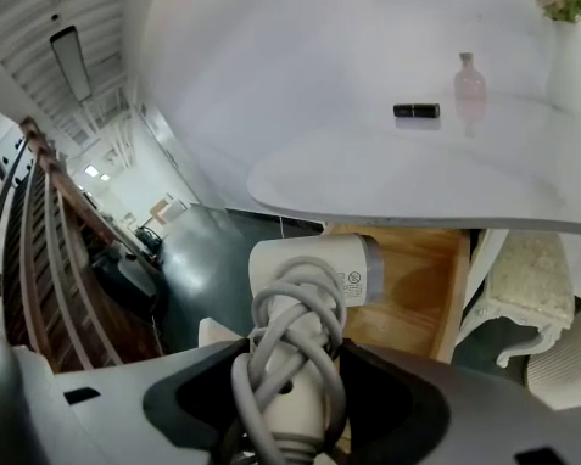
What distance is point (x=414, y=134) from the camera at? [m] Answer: 0.181 metres
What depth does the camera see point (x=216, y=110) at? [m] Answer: 1.089 metres
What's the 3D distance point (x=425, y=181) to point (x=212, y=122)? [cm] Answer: 149.8 centimetres
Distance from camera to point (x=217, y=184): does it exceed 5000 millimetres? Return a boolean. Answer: false
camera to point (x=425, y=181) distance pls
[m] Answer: 0.113 metres
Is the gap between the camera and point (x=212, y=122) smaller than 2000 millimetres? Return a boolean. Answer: true
